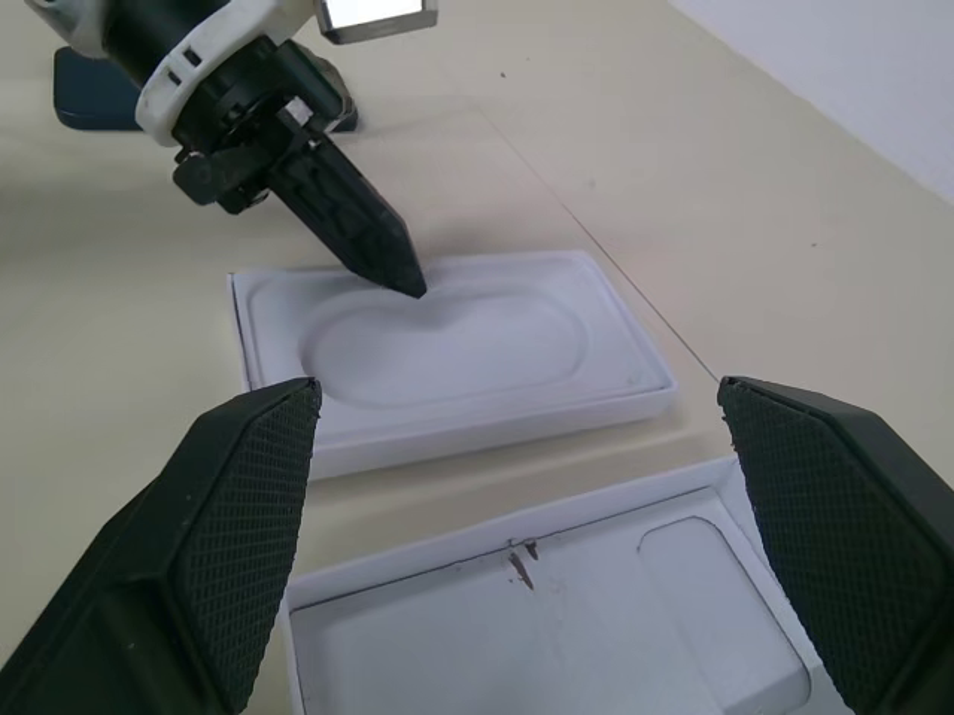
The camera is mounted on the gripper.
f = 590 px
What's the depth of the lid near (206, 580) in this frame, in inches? About 2.5in
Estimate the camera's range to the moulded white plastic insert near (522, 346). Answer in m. About 0.277m
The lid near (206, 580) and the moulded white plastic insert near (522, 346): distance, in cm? About 22.3cm
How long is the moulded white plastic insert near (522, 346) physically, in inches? About 7.1in
